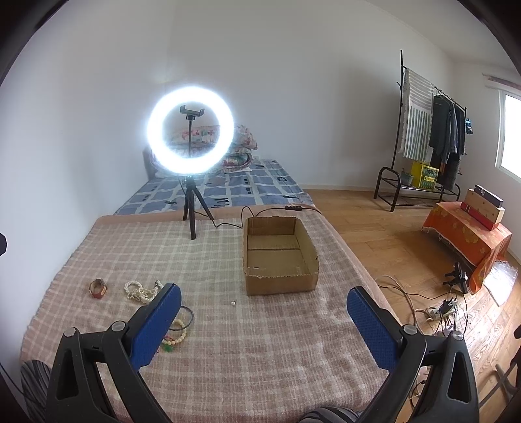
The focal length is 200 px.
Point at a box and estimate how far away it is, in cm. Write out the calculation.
Pixel: (279, 253)
Endpoints: (243, 256), (317, 253)
Size in pixels = √((317 - 243)² + (256 - 253)²) = 74 px
True size ≈ 19.7 cm
Distance from the camera = focal length × true size / size in pixels = 200 × 19.7 / 74 = 53.2 cm
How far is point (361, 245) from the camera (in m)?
1.187
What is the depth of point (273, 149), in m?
1.795
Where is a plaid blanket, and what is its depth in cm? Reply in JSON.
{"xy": [270, 357], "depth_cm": 30.7}
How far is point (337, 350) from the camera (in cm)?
31.3
